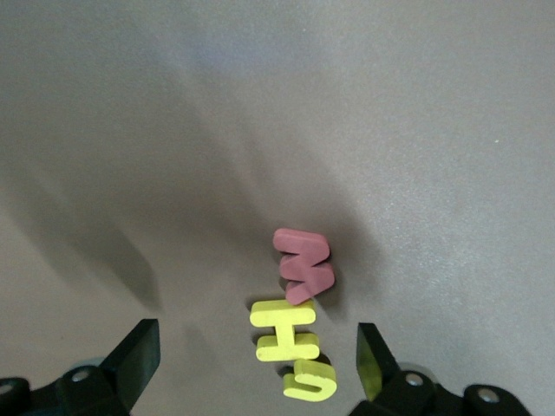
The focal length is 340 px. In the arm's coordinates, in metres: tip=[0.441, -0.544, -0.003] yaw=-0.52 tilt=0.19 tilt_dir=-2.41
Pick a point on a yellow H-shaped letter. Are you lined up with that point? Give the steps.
Yellow H-shaped letter: at (284, 347)
Where the gripper would land: (259, 335)
Gap right in the picture ~ 0.012 m
Gap up in the picture ~ -0.003 m
Picture right, in the arm's axes = (cos(yaw), sin(yaw)) = (cos(-0.52), sin(-0.52)) = (0.868, -0.497)
Picture up, in the arm's axes = (-sin(yaw), cos(yaw)) = (0.497, 0.868)
Move = gap right * picture right + gap up * picture up = 0.012 * (0.868, -0.497) + (-0.003) * (0.497, 0.868) = (0.009, -0.009) m
New position = tip + move = (0.441, -0.544) + (0.009, -0.009) = (0.450, -0.553) m
Distance to move = sqrt(0.009**2 + (-0.009)**2) = 0.013 m
Lined up (within 0.02 m)? 0.013 < 0.02, so yes
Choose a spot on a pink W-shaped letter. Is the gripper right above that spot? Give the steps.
Pink W-shaped letter: at (303, 266)
Where the gripper would land: (259, 335)
Gap right in the picture ~ 0.021 m
Gap up in the picture ~ 0.041 m
Picture right, in the arm's axes = (cos(yaw), sin(yaw)) = (cos(-0.52), sin(-0.52)) = (0.868, -0.497)
Picture up, in the arm's axes = (-sin(yaw), cos(yaw)) = (0.497, 0.868)
Move = gap right * picture right + gap up * picture up = 0.021 * (0.868, -0.497) + 0.041 * (0.497, 0.868) = (0.039, 0.025) m
New position = tip + move = (0.441, -0.544) + (0.039, 0.025) = (0.480, -0.519) m
Distance to move = sqrt(0.039**2 + 0.025**2) = 0.046 m
Lined up (within 0.02 m)? 0.046 >= 0.02, so no
